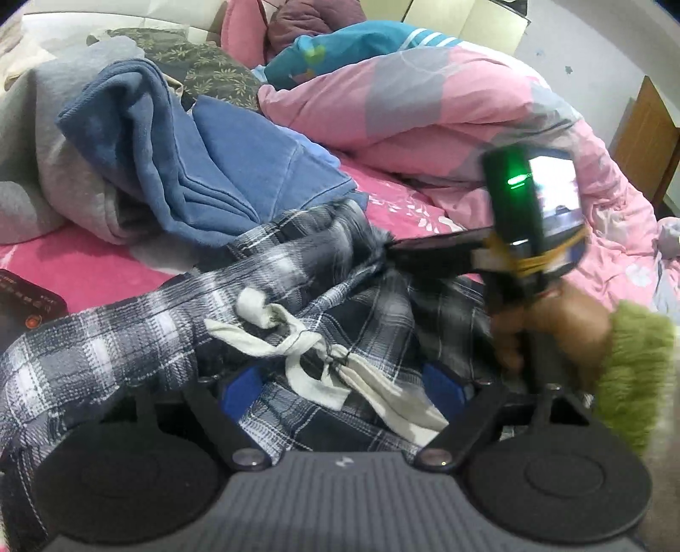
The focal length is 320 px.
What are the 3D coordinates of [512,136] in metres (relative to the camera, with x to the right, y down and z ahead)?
(0.313, -0.285, 0.475)

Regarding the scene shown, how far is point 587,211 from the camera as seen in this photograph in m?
0.565

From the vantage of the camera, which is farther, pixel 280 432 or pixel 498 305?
pixel 498 305

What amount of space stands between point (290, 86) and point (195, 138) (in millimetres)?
504

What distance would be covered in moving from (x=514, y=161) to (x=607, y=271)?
48.6 cm

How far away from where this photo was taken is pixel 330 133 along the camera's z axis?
56.0 cm

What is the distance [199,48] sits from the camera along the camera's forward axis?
496mm

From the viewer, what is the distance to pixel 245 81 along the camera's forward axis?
0.582m

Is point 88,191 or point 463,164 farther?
point 463,164

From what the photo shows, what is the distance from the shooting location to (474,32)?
1.383 meters

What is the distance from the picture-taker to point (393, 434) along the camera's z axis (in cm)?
14.7

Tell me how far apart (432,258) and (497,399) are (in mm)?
165

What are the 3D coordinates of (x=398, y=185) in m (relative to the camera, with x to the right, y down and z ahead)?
(0.103, -0.196, 0.565)

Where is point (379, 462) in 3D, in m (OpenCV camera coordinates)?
(0.008, 0.037, 0.061)

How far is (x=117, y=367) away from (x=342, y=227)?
17.0 cm

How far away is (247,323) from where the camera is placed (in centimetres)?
15.2

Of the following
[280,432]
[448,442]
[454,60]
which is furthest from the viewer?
[454,60]

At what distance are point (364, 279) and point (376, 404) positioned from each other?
0.105 meters

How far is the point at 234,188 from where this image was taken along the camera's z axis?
8.76 inches

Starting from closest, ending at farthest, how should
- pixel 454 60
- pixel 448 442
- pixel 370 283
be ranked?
pixel 448 442, pixel 370 283, pixel 454 60

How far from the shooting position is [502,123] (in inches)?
18.24

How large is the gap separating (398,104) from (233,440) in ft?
1.825
